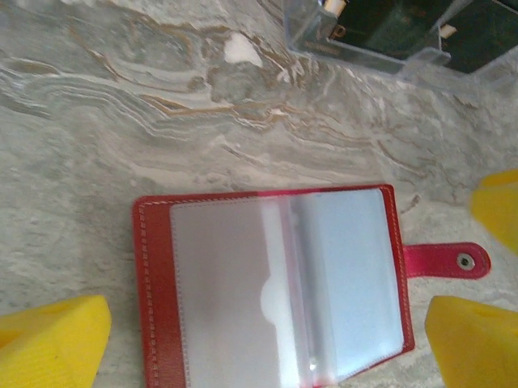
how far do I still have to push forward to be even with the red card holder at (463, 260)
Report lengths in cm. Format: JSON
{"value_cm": 8}
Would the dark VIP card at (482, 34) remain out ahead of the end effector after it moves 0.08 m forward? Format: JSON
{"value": true}
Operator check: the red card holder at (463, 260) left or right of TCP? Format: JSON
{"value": "right"}
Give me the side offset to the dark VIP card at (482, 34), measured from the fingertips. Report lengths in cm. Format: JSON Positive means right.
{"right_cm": 15}
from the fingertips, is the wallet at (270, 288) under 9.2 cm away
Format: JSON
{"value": true}
